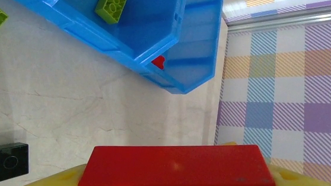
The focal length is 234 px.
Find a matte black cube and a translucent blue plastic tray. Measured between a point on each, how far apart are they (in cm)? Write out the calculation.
Matte black cube: pixel (7, 162), depth ≈ 22.9 cm
Translucent blue plastic tray: pixel (187, 26), depth ≈ 50.8 cm
Offset in the image plane ≈ 28.8 cm
Depth offset = 50.8 - 22.9 = 27.9 cm
Total distance = √(offset in the image plane² + depth offset²) = √(28.8² + 27.9²) = 40.1 cm
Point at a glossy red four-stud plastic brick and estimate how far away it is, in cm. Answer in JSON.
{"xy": [176, 177], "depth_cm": 7.4}
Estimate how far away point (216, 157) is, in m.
0.08
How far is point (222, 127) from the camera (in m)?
0.82
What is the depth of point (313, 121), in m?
0.68
